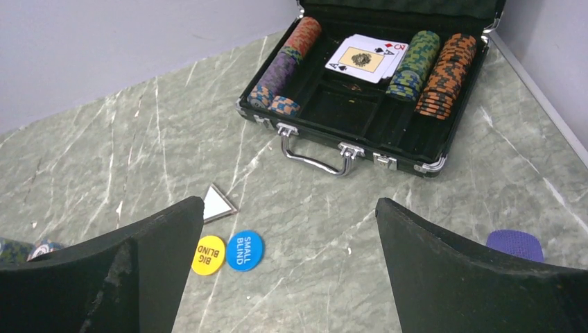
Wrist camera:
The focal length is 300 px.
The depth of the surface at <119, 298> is 82mm.
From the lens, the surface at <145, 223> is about 105mm away.
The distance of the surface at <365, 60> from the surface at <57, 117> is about 662mm.
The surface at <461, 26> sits 392mm from the camera.
